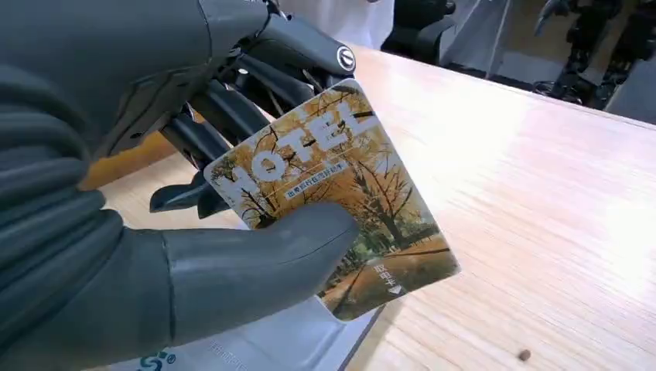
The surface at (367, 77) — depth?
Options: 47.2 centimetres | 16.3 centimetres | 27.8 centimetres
47.2 centimetres
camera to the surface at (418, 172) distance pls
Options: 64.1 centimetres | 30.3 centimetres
30.3 centimetres
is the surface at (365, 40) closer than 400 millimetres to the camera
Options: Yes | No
No
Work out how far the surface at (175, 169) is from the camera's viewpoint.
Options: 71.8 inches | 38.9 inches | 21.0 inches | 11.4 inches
11.4 inches
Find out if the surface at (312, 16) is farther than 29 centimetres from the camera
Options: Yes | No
Yes
